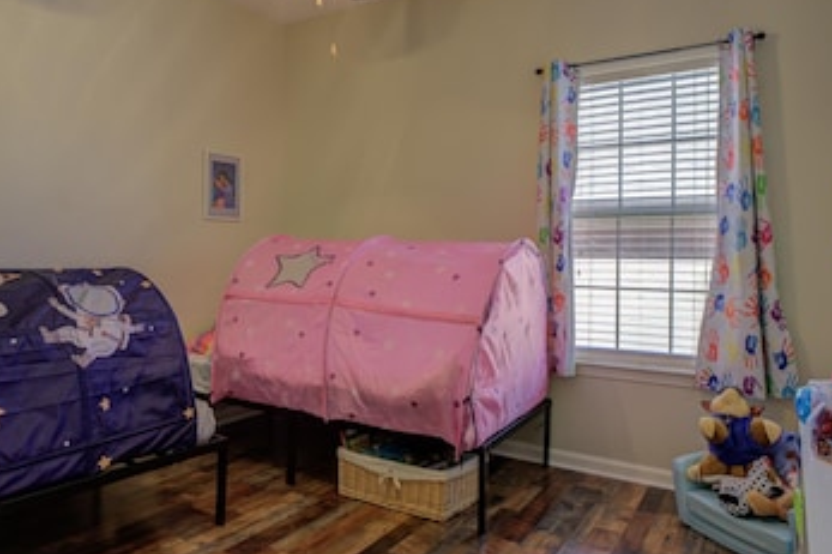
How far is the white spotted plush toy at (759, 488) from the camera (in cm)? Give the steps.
Opposite edges: (711, 488), (796, 488)
Actual size ≈ 33.0 cm
Size in pixels = 796 - 711 = 85 px
Focal length ≈ 650 px
Depth = focal length × actual size / size in pixels = 650 × 33.0 / 85 = 252.4 cm
